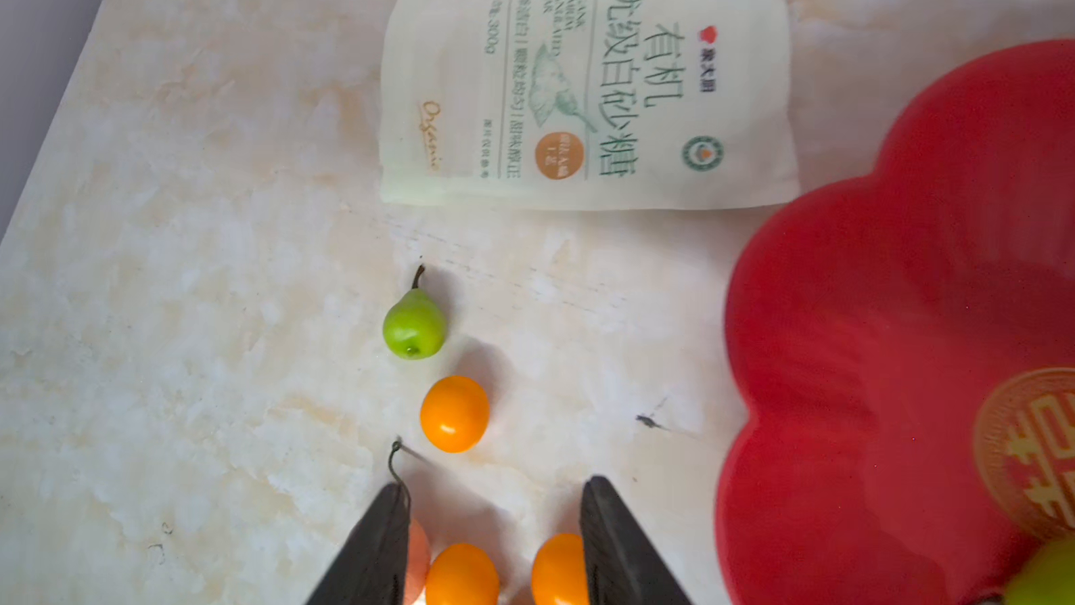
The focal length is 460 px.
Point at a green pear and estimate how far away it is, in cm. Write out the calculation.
Location: (414, 327)
Endpoints: (383, 327), (437, 306)
Size in the image = √((437 − 383)² + (327 − 306)²) = 58 px
Actual size ≈ 2.9 cm
Depth = focal length × actual size / size in the image = 460 × 2.9 / 58 = 23.0 cm
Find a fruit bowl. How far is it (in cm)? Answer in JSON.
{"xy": [942, 322], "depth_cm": 17.9}
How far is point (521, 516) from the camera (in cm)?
21.7
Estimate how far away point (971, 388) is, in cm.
17.2
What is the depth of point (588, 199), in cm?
23.1
